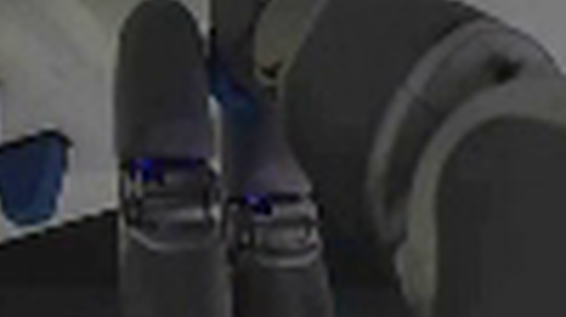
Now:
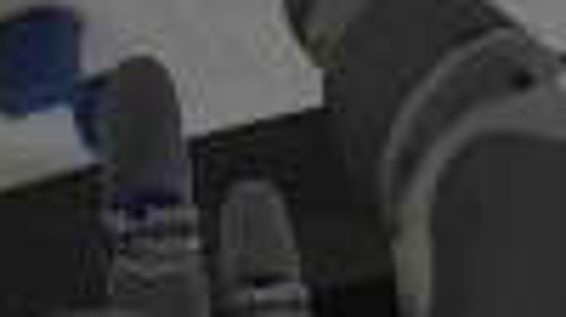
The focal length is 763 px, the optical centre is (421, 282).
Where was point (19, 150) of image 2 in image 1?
out of view
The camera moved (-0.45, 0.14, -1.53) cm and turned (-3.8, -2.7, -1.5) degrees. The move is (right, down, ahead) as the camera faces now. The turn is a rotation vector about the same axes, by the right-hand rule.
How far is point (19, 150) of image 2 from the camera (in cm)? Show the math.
Same point in image 1: out of view, so can't triangulate
Depth by eye ≈ 25.8 cm
